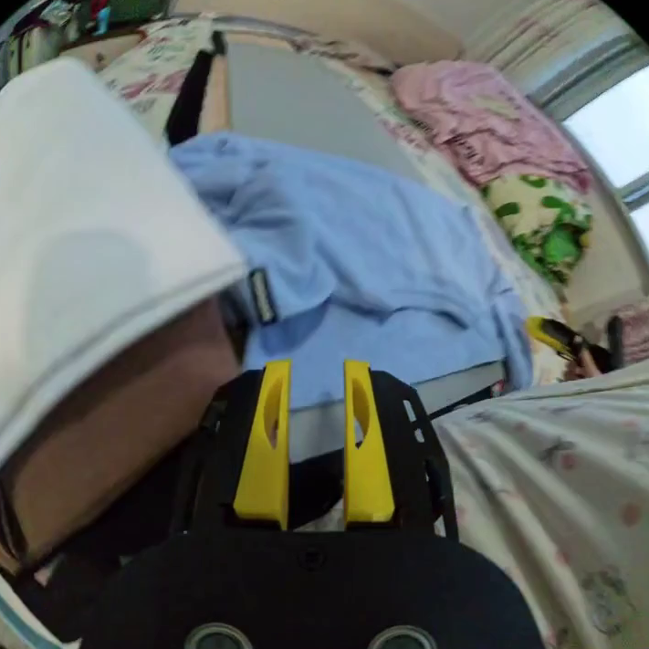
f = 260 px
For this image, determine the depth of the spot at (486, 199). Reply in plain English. The spot at (486, 199) sits 34.4 inches from the camera.
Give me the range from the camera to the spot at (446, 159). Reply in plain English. The z-distance from the camera to the spot at (446, 159) is 34.0 inches.
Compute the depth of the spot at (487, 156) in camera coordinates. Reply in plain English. The camera sees the spot at (487, 156) at a depth of 31.4 inches.
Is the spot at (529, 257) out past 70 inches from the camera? No.
